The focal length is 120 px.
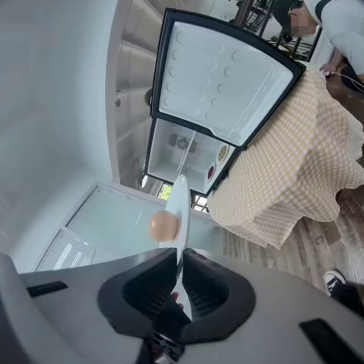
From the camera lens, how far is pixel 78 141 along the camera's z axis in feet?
5.804

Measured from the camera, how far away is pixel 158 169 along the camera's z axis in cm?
86.5

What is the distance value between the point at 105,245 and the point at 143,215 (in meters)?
0.724

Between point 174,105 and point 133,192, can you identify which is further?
point 133,192

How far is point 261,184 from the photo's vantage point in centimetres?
39.5

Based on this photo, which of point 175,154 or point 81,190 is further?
point 81,190

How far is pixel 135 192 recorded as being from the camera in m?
2.110

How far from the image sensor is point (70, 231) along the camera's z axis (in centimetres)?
133.5

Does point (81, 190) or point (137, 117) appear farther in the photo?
point (137, 117)

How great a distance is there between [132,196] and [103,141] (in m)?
1.013

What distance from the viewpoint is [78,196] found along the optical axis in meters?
1.735

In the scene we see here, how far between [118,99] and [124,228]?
9.418ft

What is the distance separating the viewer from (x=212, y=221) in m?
2.060

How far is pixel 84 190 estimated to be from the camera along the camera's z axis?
183.6 cm

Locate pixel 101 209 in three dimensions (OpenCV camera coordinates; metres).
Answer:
(-1.290, 0.423, 1.749)

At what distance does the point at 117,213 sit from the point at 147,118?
164.07 inches

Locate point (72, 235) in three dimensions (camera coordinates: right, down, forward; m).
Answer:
(-1.541, 0.735, 1.313)
